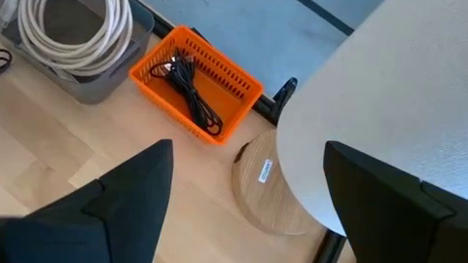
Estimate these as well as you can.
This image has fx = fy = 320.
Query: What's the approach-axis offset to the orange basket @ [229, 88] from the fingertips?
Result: 35.7 cm.
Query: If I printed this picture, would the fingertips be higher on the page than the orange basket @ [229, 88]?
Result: No.
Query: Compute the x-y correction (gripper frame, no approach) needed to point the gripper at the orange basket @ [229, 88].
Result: 0.1 cm left and 9.6 cm down.
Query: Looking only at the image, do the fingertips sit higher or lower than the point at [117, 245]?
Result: Higher.
